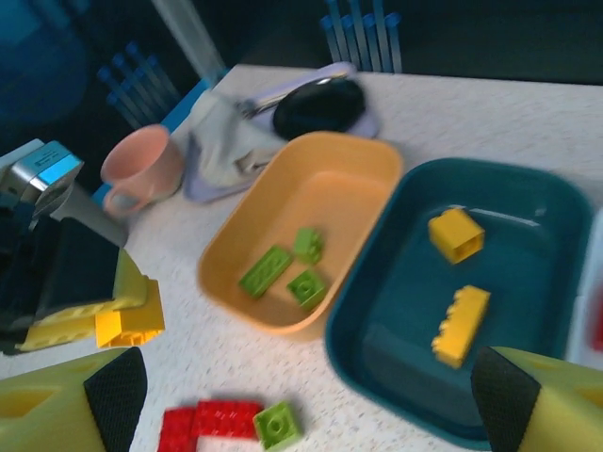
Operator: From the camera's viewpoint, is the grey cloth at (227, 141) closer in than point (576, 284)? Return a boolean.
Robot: false
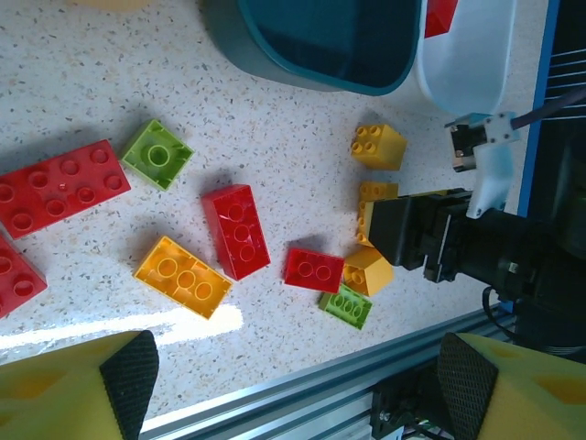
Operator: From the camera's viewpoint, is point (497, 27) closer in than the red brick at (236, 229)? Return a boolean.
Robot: false
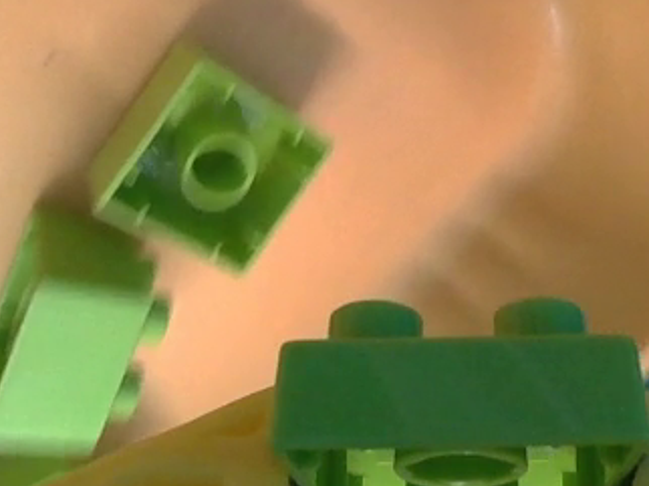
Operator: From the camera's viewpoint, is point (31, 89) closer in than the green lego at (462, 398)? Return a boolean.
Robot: false
